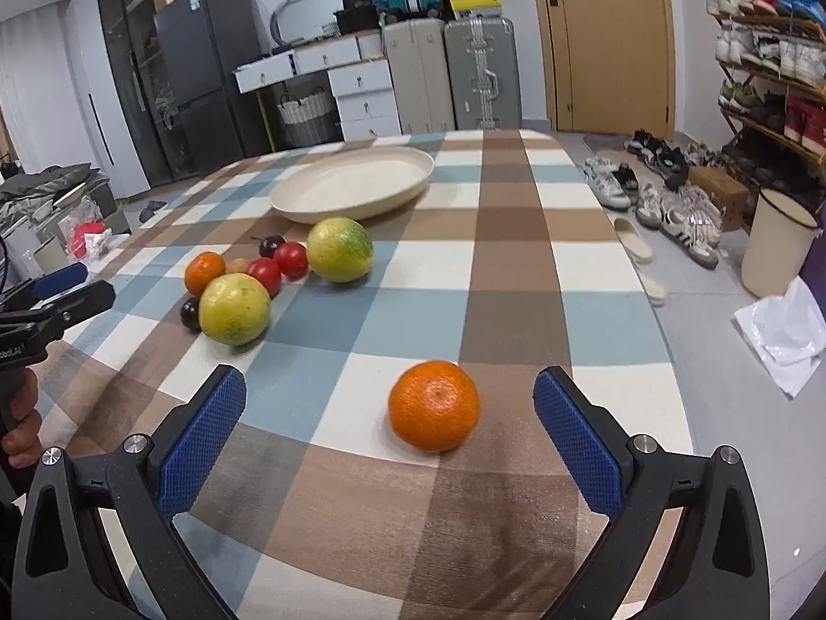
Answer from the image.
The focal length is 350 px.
1. Could you figure out which of the round cream plate at (355, 185) and the yellow fruit at (339, 246) is farther away?
the round cream plate
2. the yellow fruit at (339, 246), width
0.058 meters
